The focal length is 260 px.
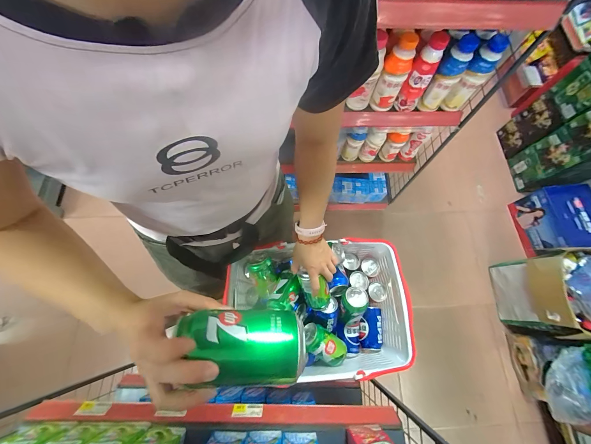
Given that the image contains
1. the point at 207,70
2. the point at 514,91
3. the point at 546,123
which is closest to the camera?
the point at 207,70

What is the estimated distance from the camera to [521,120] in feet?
5.044

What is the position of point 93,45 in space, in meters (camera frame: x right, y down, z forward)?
(-0.122, -0.107, 0.155)

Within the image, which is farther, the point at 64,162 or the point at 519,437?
the point at 519,437

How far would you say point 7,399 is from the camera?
1140 millimetres

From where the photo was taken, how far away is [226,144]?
0.811 ft

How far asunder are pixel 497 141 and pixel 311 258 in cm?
180.6

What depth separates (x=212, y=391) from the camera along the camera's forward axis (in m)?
0.221

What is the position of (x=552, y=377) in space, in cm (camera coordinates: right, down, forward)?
(94.4, 57.2, 93.8)

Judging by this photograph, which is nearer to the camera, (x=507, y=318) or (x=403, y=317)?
(x=403, y=317)

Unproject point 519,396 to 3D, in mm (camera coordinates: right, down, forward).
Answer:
(1004, 782, 1144)

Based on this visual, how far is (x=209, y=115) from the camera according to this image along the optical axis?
21.8 cm

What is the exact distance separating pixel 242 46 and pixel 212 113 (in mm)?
56

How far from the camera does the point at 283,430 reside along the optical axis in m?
0.502

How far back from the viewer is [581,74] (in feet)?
4.133

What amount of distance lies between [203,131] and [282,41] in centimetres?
9.9

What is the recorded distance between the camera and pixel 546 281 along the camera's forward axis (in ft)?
3.476

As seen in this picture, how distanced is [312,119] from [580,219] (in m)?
1.536

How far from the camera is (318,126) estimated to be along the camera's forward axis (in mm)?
401

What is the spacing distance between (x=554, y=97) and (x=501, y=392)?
1.500 m

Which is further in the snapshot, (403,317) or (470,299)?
(470,299)

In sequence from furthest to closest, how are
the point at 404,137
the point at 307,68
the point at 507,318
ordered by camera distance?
the point at 507,318 > the point at 404,137 > the point at 307,68

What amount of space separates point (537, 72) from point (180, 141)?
7.808 ft
